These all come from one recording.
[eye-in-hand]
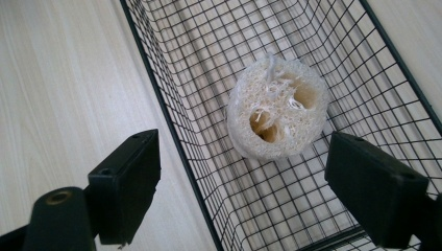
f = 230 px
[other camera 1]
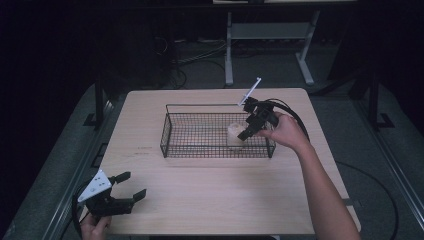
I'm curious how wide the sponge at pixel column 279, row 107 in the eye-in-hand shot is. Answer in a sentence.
The real width of the sponge at pixel column 279, row 107 in the eye-in-hand shot is roughly 2.4 inches.
